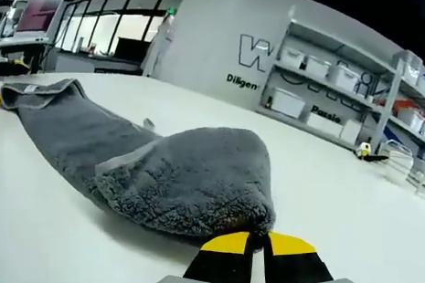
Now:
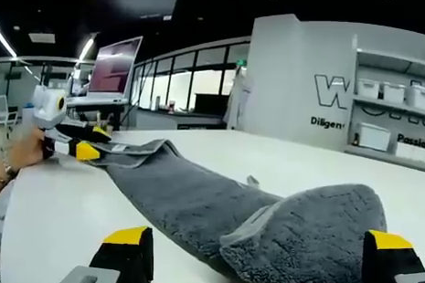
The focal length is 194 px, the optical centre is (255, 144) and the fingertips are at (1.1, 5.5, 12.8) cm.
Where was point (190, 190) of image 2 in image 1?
[86, 129]
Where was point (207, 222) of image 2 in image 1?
[94, 157]
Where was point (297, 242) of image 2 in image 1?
[167, 171]
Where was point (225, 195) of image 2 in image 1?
[117, 134]
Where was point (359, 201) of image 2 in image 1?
[241, 141]
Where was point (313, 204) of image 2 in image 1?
[193, 139]
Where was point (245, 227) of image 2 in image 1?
[120, 158]
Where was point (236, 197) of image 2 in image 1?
[126, 136]
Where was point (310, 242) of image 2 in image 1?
[181, 173]
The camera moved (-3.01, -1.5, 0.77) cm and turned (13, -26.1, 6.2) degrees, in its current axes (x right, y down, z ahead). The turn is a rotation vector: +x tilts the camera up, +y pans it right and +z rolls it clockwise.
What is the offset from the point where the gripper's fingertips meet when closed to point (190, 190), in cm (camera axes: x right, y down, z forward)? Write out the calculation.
Same point in image 1: (86, 129)
Lens distortion: too large to triangulate
Estimated depth ≈ 26.0 cm
Right of the camera ≈ -9.2 cm
Down from the camera ≈ 6.5 cm
Offset = (right, down, depth) − fingertips = (-9.2, 6.5, 26.0) − (1.1, 5.5, 12.8) = (-10.3, 1.0, 13.2) cm
Between the fingers? no
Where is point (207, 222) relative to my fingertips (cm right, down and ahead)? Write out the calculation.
Same point in image 1: (94, 157)
Lens distortion: too large to triangulate
Estimated depth ≈ 18.8 cm
Right of the camera ≈ -5.1 cm
Down from the camera ≈ 8.2 cm
Offset = (right, down, depth) − fingertips = (-5.1, 8.2, 18.8) − (1.1, 5.5, 12.8) = (-6.2, 2.7, 6.0) cm
Between the fingers? no
